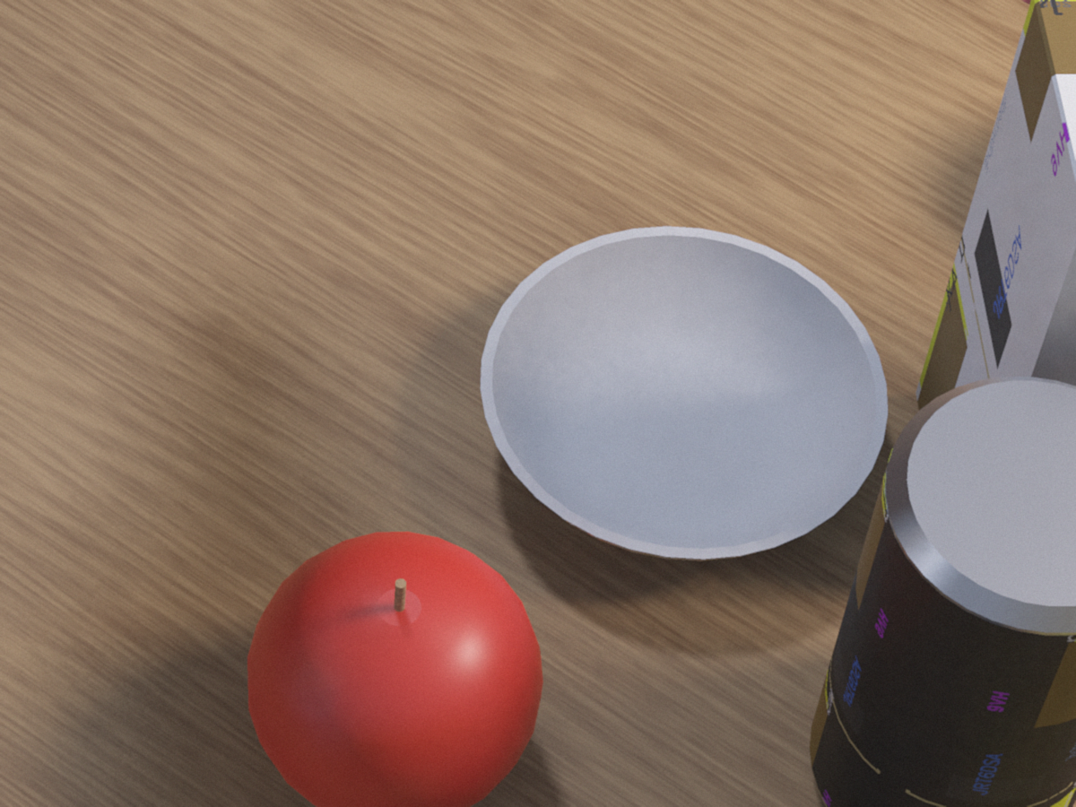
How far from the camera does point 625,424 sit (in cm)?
78.8

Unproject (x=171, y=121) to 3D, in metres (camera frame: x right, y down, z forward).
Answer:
(-0.103, -0.079, 0.843)

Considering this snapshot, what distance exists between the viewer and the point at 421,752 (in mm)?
676

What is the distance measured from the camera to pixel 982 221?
72.9cm

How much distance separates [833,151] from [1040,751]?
0.239m

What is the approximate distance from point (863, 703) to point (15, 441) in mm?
236

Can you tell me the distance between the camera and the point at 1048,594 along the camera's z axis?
62.5 cm

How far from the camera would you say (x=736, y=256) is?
2.626 feet

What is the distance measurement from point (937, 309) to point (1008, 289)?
117 mm

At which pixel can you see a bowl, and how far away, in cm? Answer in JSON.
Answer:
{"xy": [683, 393], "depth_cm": 79.5}

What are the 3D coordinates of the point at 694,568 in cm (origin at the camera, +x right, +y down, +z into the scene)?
(4.0, 4.2, 76.8)

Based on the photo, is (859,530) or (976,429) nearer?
(976,429)

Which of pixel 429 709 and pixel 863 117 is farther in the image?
pixel 863 117

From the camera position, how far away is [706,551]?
29.21 inches

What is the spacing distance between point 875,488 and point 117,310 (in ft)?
0.678

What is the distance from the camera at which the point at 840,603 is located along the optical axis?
0.765 metres

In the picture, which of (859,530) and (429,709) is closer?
(429,709)

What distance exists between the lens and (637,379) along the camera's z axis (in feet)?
2.614
